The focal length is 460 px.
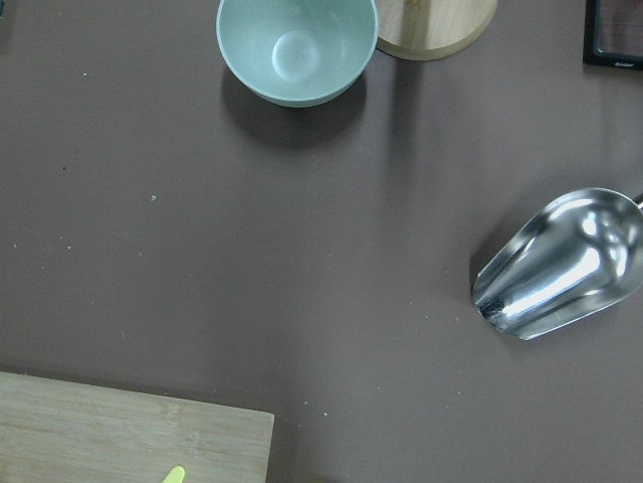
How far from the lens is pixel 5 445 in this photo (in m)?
0.390

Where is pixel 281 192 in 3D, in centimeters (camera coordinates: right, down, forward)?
(-3.8, -4.4, 42.8)

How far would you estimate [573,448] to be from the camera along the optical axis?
40.0cm

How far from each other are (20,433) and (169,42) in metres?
0.373

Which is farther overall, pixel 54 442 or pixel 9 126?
pixel 9 126

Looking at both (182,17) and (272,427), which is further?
(182,17)

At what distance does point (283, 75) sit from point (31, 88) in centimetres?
24.2

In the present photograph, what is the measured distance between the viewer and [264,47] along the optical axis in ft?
1.414

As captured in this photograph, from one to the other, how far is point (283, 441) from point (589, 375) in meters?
0.273

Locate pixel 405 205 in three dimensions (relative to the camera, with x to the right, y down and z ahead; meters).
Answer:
(0.076, -0.031, 0.425)

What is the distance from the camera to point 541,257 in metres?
0.395

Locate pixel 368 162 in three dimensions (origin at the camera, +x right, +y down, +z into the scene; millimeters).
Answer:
(42, -72, 431)

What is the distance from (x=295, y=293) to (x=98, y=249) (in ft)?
0.607

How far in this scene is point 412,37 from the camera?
43.4 cm

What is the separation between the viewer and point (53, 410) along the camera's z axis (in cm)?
39.3

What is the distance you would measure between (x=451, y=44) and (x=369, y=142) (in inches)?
4.70

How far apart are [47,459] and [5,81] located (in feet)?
1.145

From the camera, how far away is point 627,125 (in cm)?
43.1

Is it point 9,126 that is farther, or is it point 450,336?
point 9,126

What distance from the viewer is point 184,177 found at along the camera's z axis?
0.431 m

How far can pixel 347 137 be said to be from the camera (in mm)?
434
